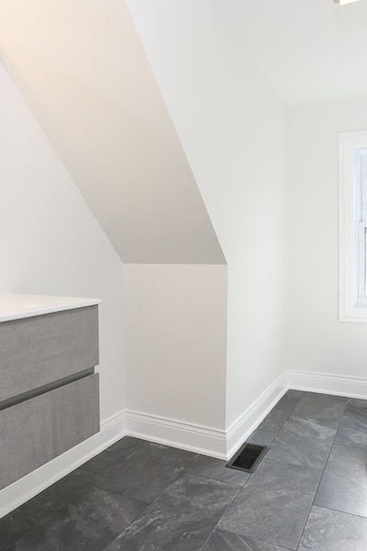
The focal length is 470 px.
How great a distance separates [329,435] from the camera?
111 inches

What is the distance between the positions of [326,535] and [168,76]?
1.89 meters

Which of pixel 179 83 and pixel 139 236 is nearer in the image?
pixel 179 83

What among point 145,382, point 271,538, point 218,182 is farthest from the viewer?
point 145,382

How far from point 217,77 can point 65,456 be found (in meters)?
1.97

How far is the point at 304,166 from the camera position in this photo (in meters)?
3.60

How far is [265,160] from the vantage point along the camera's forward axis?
9.99ft

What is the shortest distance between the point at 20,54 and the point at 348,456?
249cm

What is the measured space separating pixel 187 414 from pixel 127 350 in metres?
0.50

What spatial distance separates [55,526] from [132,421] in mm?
939

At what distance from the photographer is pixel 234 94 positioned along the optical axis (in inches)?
97.8

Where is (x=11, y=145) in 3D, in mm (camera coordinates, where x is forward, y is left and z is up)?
(1969, 730, 551)

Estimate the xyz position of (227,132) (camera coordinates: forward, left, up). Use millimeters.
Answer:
(2412, -224, 732)

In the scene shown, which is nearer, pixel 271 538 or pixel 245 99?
pixel 271 538

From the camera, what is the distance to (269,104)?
312 centimetres

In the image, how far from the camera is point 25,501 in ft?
6.73

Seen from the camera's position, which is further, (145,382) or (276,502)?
(145,382)

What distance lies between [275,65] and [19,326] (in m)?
2.28

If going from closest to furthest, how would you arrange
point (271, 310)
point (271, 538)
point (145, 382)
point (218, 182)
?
point (271, 538), point (218, 182), point (145, 382), point (271, 310)

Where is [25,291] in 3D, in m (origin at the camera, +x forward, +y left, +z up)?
(2.04, 0.69, -0.07)

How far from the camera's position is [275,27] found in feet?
7.77

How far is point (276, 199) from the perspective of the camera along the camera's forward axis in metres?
3.33

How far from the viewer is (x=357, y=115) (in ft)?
11.2
